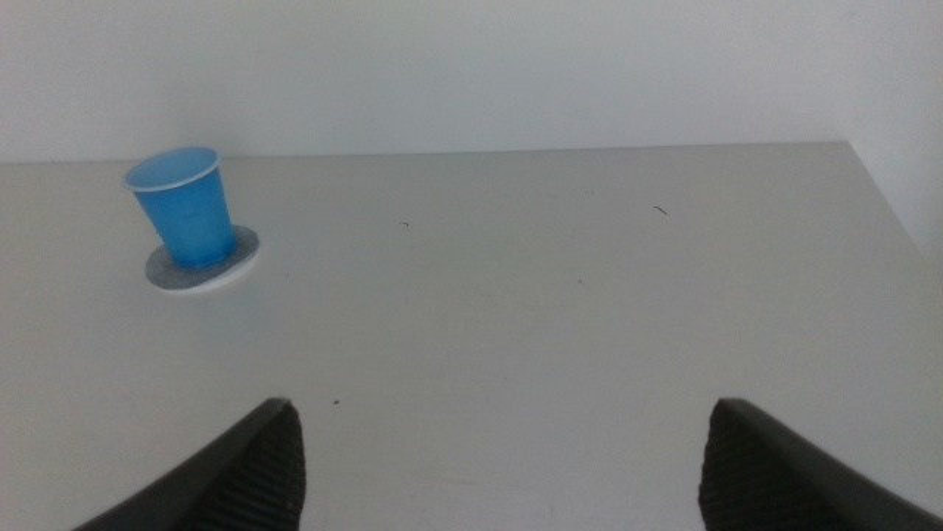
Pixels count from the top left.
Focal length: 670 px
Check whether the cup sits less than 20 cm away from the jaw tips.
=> no
